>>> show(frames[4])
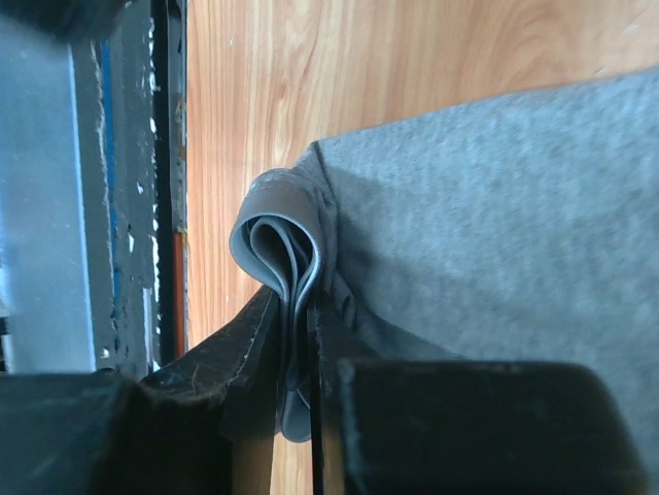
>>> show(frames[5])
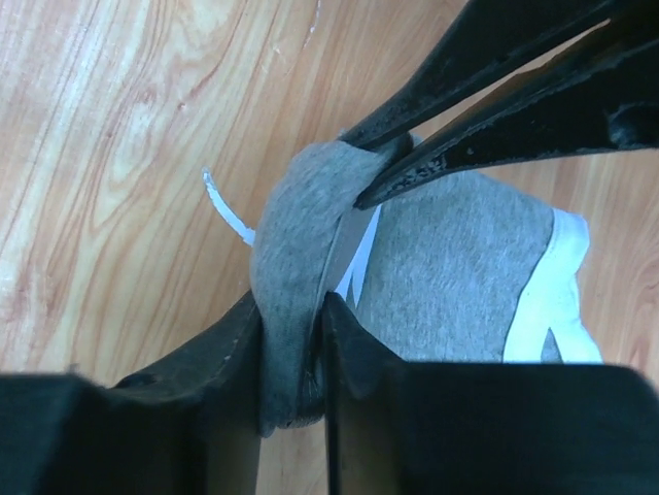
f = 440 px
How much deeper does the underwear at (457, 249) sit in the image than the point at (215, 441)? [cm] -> Around 10.4 centimetres, I think.
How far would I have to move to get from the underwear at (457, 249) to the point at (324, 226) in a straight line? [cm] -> They're about 7.9 centimetres apart.
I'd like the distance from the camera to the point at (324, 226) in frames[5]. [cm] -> Somewhere near 12.0 centimetres.
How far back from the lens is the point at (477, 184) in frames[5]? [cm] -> Its depth is about 18.3 centimetres.
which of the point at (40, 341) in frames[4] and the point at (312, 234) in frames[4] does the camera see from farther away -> The point at (40, 341) in frames[4], it's more distant.
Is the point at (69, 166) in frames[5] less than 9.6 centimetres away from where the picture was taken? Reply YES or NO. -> NO.
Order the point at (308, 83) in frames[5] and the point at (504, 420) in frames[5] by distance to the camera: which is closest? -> The point at (504, 420) in frames[5] is closest.
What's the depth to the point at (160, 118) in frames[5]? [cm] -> 13.6 centimetres from the camera.
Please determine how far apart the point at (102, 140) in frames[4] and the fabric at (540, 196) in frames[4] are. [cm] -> About 28.4 centimetres, straight-line.
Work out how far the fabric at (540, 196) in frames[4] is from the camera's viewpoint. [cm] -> Depth: 11.2 centimetres.
